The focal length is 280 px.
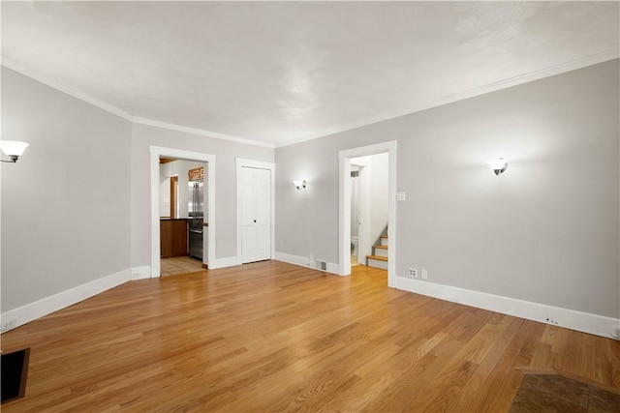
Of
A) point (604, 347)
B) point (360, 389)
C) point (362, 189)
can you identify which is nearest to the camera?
point (360, 389)

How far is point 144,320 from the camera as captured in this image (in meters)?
3.12

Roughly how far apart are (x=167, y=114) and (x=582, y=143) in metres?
5.33

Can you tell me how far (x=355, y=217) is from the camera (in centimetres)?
816

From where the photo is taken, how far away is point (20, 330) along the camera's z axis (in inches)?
112

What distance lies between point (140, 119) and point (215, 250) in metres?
2.67

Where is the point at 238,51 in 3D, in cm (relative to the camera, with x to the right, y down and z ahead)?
(-67, -146, 269)

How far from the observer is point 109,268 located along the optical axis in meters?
4.24

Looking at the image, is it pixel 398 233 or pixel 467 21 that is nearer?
pixel 467 21

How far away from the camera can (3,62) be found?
2803mm

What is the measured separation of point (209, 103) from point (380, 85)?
7.71 feet

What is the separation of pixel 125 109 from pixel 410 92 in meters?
4.13

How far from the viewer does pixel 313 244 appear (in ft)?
18.8

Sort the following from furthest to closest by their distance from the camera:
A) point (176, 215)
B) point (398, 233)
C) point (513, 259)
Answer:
point (176, 215) > point (398, 233) > point (513, 259)

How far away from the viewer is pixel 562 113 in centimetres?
298

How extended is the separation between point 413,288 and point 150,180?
457cm

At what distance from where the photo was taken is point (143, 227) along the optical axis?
4762 millimetres

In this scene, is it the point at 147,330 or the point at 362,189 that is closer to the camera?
the point at 147,330

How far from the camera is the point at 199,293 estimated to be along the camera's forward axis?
13.4 ft

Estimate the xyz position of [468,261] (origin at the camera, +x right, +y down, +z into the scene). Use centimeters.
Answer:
(203, 71, 365)

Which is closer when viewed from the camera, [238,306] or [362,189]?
[238,306]

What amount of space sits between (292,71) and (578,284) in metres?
3.70

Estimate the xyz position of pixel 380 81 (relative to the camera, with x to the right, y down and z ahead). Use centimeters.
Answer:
(82, -146, 333)
